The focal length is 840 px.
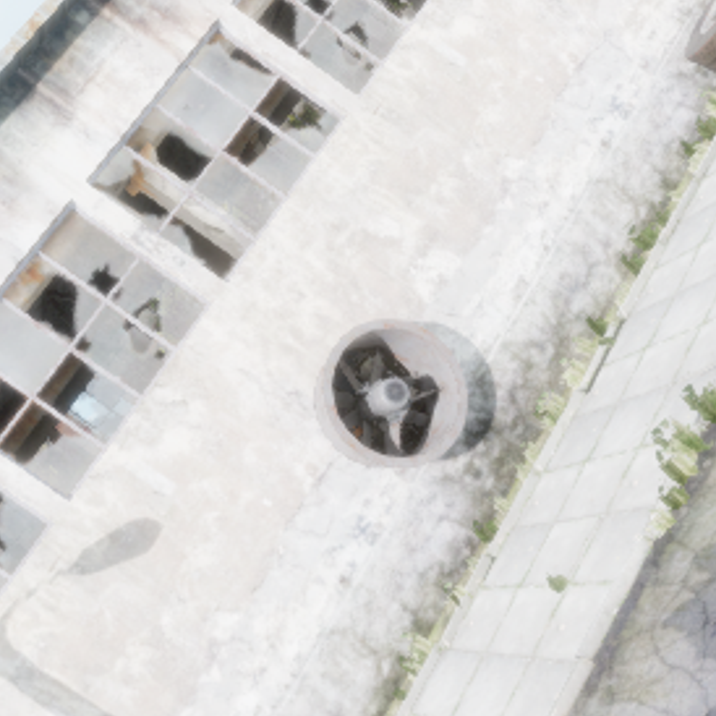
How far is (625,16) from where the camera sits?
56.2 feet

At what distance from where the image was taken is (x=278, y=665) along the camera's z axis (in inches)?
448

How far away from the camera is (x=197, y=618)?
11145 millimetres

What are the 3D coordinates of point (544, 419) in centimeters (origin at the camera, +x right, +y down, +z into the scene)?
(266, 99, 1351)

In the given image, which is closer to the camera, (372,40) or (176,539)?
(176,539)

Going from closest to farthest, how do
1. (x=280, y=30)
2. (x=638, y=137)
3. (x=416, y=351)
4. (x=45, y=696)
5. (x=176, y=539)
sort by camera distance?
(x=45, y=696) → (x=176, y=539) → (x=416, y=351) → (x=638, y=137) → (x=280, y=30)

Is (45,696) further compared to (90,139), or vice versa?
(90,139)

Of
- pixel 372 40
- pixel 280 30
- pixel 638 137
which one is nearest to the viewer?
pixel 638 137

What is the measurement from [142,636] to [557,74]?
11.9 m

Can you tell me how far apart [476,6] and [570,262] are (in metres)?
4.85

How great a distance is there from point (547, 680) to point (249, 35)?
35.0ft

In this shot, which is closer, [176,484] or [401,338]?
[176,484]

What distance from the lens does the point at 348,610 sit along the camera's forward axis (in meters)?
12.0

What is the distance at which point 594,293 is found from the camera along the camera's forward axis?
49.7 feet

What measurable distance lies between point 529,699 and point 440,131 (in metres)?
9.30

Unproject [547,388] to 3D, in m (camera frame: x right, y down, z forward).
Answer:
(2.84, 0.55, 14.29)

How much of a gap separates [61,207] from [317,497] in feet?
18.9

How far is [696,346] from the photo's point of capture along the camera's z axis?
1182 cm

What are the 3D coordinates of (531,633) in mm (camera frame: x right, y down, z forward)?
(1944, 3274, 10234)

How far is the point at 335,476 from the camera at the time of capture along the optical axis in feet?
41.1

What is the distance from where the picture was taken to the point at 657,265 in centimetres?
1478

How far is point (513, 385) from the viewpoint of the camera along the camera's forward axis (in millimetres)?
14079

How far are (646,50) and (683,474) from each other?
9946 mm
